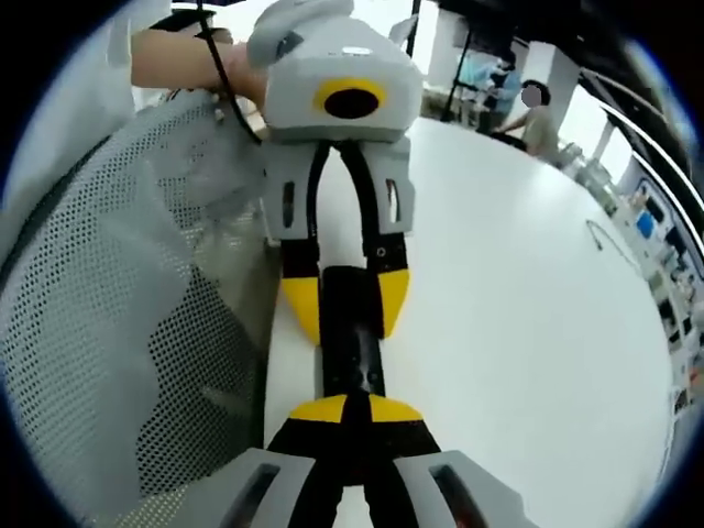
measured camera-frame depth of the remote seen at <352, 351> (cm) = 13.4
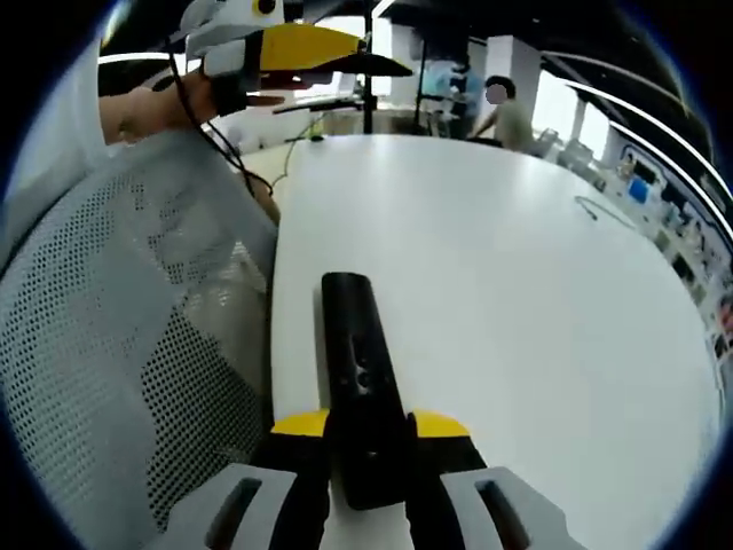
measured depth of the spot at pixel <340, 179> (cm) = 34.0
